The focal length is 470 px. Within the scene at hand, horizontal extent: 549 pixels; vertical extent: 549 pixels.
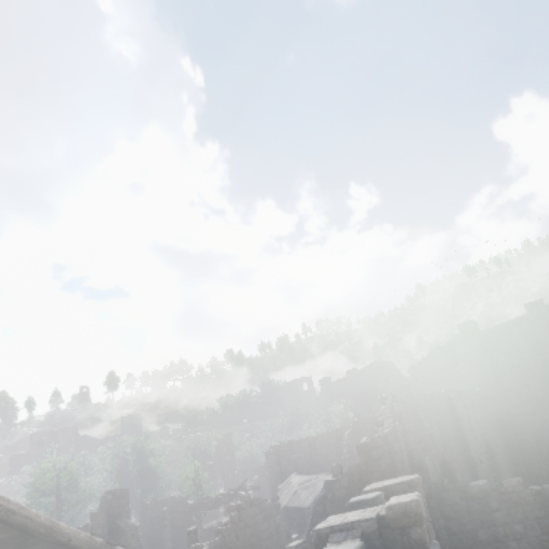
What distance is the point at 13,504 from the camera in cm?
883

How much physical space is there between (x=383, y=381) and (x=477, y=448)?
115ft

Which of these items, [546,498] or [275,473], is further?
[275,473]

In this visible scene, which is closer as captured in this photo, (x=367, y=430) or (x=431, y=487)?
(x=431, y=487)

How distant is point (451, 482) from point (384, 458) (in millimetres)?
7273

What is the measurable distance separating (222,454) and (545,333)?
150 feet

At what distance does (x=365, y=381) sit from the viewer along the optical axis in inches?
2431

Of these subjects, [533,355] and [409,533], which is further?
[533,355]

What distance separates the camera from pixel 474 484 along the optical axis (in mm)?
16114

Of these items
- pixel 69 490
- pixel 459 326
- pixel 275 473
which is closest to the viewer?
pixel 459 326

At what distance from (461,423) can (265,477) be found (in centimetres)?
3540

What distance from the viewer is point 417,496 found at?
354 inches

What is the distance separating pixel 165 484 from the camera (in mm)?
66928

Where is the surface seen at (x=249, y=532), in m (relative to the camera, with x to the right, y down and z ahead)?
(-1.04, 12.57, 23.03)

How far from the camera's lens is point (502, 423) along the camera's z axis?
3067 centimetres

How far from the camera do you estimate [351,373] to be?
6305cm

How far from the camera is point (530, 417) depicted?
30.2 metres

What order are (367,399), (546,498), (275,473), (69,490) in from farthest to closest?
(367,399), (69,490), (275,473), (546,498)

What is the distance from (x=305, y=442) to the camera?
40.3 metres

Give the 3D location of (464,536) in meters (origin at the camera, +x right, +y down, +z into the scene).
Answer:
(6.75, 9.31, 15.79)

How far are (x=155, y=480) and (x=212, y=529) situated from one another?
1792 centimetres

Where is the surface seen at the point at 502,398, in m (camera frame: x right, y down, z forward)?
(16.08, 8.82, 31.12)

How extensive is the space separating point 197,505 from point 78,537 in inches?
1406
